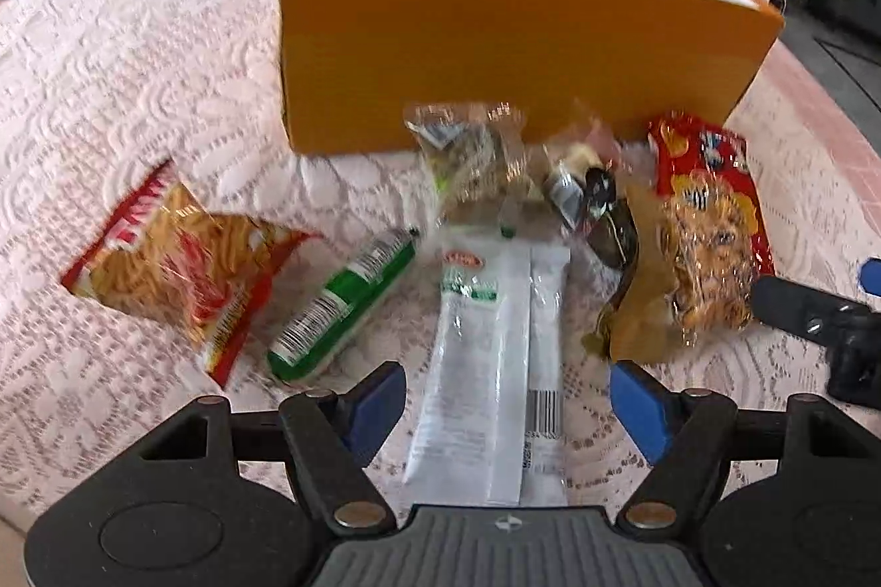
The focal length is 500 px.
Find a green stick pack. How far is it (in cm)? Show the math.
Location: (342, 305)
Edge pixels: (323, 285), (363, 320)
Size in pixels = sqrt((363 - 323)^2 + (320 - 285)^2) = 53 px
True size ≈ 2.1 cm
Depth = focal length * true size / size in pixels = 500 * 2.1 / 53 = 19.8 cm
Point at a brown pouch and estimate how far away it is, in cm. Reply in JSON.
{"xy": [632, 288], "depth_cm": 21.1}
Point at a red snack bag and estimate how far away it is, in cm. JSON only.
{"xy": [691, 146], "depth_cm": 28.9}
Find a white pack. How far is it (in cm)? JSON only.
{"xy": [482, 368], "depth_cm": 19.4}
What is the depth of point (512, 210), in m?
0.238
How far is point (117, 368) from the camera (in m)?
0.163
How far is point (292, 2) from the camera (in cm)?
17.5
